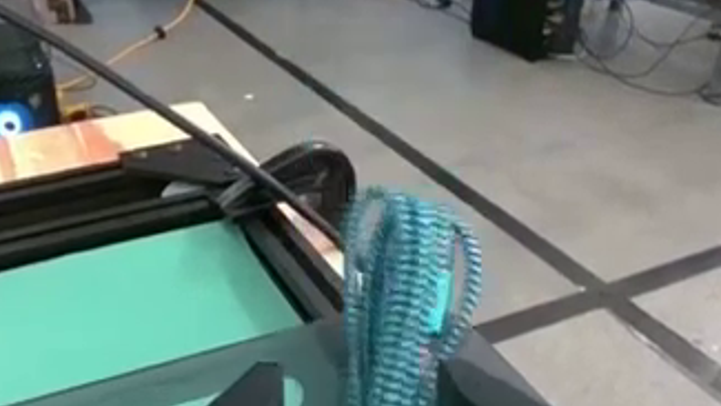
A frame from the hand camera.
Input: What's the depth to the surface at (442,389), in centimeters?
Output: Approximately 9.9 cm.
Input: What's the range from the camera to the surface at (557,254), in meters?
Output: Approximately 1.855 m.
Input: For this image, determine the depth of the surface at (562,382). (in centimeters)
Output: Approximately 144.0 cm.
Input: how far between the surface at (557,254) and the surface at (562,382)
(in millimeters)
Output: Approximately 484 mm.
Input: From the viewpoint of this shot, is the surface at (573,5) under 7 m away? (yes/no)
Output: Yes.
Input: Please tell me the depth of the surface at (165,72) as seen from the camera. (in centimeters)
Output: Approximately 301.3 cm.
